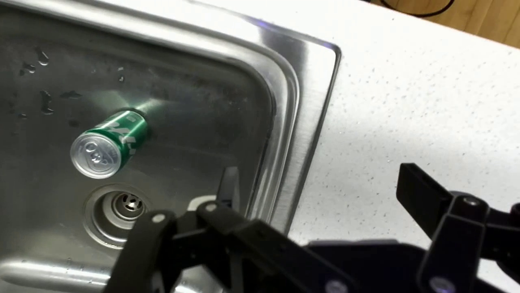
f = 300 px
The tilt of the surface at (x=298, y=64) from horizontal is 1 degree.
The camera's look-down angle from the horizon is 71 degrees.
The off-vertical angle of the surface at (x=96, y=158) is 86 degrees.
